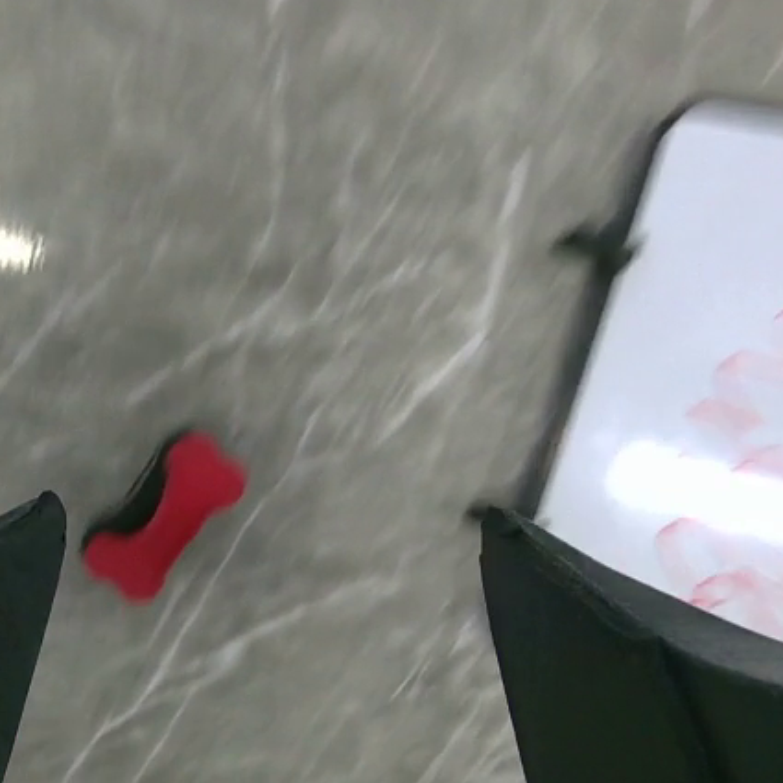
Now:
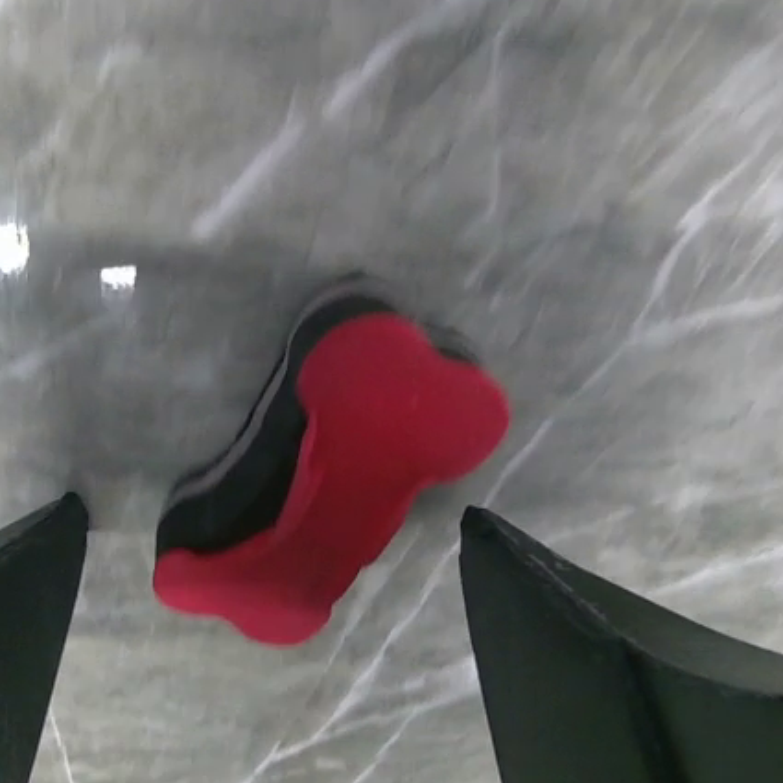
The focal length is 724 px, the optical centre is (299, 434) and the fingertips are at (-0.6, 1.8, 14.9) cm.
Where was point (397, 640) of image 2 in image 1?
[187, 630]
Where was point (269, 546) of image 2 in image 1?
[142, 535]
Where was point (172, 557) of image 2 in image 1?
[100, 536]
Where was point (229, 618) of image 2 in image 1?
[123, 586]
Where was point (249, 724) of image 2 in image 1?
[96, 697]
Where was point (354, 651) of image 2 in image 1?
[164, 637]
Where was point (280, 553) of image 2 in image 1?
[147, 540]
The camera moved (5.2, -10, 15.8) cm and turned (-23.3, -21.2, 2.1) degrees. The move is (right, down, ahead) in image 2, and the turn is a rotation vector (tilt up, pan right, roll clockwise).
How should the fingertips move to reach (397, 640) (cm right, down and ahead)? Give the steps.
Match in image 1: (187, 630)
Lens distortion: small
Corrected for the turn = (187, 630) rotated by (23.3, 21.2, -2.1) degrees = (463, 326)
Shift in y = 326 − 640 = -314 px
Pixels from centre = 326 − 434 = -108 px
Depth = (focal length × move down − pixels from centre × move ahead) / shift = (724 × (-10) − (-108) × 15.8) / (-314) = (-7240 − (-1706.4)) / (-314) = -5533.6 / (-314) = 17.6 cm
Right of the camera = (x − centre x) × depth / focal length = (397 − 299) × 17.6 / 724 = 2.4 cm
Down from the camera = (y − centre y) × depth / focal length = (640 − 434) × 17.6 / 724 = 5.0 cm
From the fingertips = (right, down, depth) − fingertips = (2.4, 5.0, 17.6) − (-0.6, 1.8, 14.9) = (3.0, 3.2, 2.7) cm
Between the fingers? no
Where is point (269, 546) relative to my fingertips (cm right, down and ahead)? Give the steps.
Match in image 1: (142, 535)
Lens distortion: small
Corrected for the turn = (142, 535) rotated by (23.3, 21.2, -2.1) degrees = (415, 233)
Shift in y = 233 − 546 = -313 px
Pixels from centre = 233 − 434 = -201 px
Depth = (focal length × move down − pixels from centre × move ahead) / shift = (724 × (-10) − (-201) × 15.8) / (-313) = (-7240 − (-3175.8)) / (-313) = -4064.2 / (-313) = 13.0 cm
Right of the camera = (x − centre x) × depth / focal length = (269 − 299) × 13.0 / 724 = -0.5 cm
Down from the camera = (y − centre y) × depth / focal length = (546 − 434) × 13.0 / 724 = 2.0 cm
From the fingertips = (right, down, depth) − fingertips = (-0.5, 2.0, 13.0) − (-0.6, 1.8, 14.9) = (0.1, 0.2, -1.9) cm
Between the fingers? maybe
